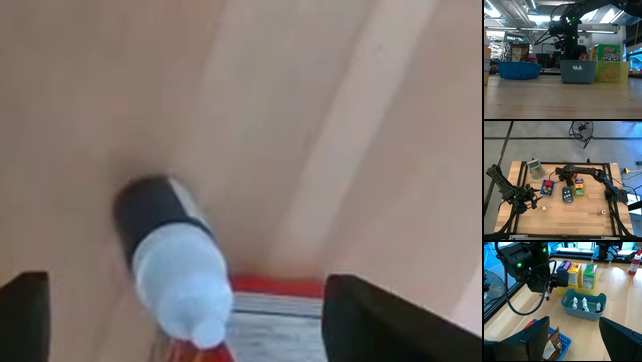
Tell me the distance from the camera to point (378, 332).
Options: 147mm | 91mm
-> 91mm
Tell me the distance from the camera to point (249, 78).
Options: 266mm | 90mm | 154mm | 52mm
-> 154mm
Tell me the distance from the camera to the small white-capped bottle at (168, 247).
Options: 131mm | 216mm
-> 131mm
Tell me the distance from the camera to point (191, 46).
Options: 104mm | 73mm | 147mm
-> 147mm
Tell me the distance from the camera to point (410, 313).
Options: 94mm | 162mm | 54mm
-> 94mm
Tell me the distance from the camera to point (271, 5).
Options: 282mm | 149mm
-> 149mm
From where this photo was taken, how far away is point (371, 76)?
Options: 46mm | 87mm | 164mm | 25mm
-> 164mm
